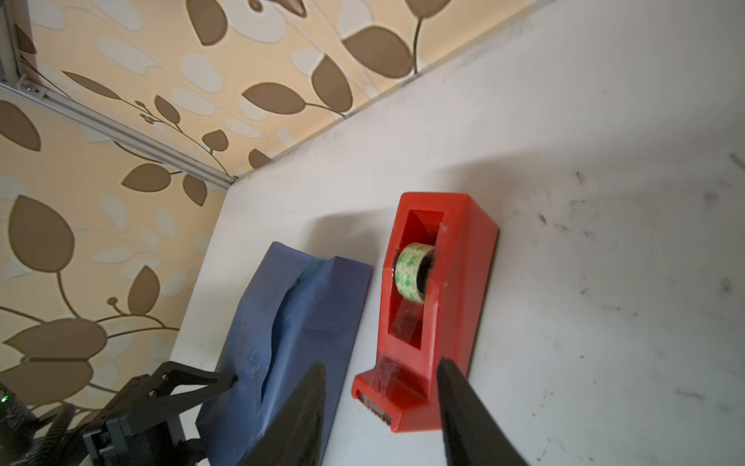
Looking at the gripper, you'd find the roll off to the right in this shot.
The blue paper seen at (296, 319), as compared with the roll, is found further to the left in the image.
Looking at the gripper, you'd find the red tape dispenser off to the right in this shot.
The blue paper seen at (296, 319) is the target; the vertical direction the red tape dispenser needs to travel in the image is down.
